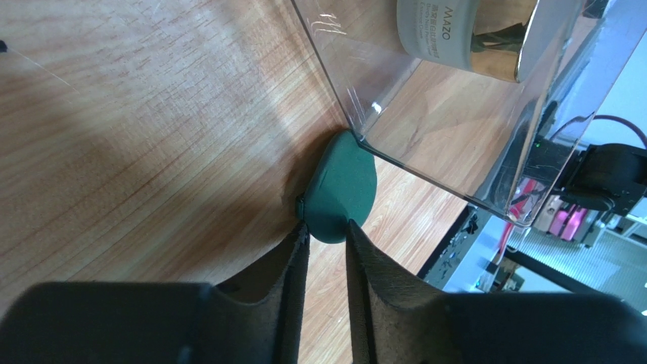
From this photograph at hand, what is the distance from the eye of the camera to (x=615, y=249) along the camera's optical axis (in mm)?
3303

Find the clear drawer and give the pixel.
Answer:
[356, 68]

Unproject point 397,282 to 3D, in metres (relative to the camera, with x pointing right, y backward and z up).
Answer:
(0.017, -0.080, -0.024)

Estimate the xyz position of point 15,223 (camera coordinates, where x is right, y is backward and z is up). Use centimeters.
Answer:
(-6.7, -6.9, -0.8)

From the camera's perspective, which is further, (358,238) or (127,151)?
(358,238)

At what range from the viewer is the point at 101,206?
81 mm

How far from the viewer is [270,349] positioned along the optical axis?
0.218 ft

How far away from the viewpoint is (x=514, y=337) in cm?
3.0

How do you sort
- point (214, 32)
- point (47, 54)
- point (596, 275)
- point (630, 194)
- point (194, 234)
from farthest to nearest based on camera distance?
point (596, 275) > point (630, 194) > point (194, 234) > point (214, 32) > point (47, 54)

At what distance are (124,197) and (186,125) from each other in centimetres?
2.4

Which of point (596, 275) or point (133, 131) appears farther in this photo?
point (596, 275)

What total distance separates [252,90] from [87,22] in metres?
0.043

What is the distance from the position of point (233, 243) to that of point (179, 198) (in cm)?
3.2

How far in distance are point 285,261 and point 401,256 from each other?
20.4 cm

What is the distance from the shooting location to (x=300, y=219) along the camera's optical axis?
0.461 feet

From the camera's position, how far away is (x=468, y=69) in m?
0.122

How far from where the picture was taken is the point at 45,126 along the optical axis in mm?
66

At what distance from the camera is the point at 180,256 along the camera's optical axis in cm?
10.6
